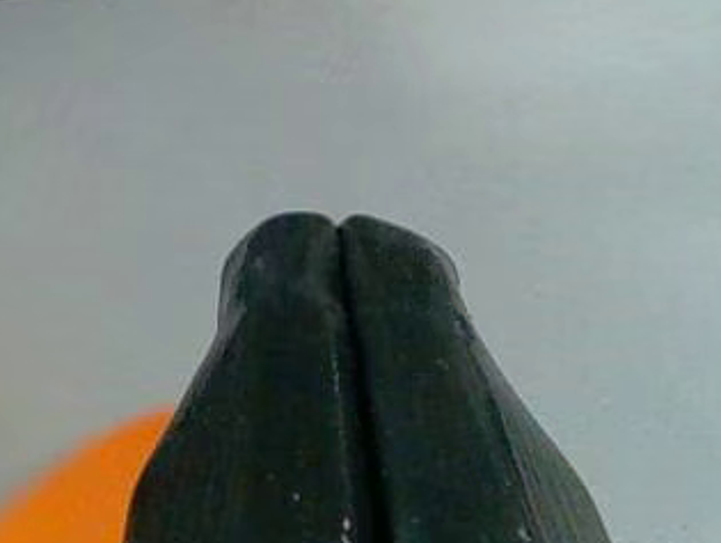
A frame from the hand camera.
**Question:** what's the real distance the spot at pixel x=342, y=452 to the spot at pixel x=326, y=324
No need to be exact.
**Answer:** 14 millimetres

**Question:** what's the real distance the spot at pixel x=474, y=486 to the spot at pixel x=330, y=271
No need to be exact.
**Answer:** 28 millimetres

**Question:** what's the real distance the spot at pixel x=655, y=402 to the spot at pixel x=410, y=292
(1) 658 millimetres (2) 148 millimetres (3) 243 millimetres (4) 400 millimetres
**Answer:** (3) 243 millimetres

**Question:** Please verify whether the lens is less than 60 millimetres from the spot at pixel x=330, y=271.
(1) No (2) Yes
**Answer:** (1) No

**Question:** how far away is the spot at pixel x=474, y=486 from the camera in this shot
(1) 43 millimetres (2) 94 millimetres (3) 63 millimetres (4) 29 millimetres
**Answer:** (3) 63 millimetres

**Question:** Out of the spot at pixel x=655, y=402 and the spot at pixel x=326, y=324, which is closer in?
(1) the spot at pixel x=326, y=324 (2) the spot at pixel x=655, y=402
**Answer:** (1) the spot at pixel x=326, y=324

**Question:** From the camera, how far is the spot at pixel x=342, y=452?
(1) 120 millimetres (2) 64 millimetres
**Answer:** (2) 64 millimetres

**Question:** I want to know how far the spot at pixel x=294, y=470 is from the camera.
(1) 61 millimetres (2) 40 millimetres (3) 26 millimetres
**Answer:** (1) 61 millimetres

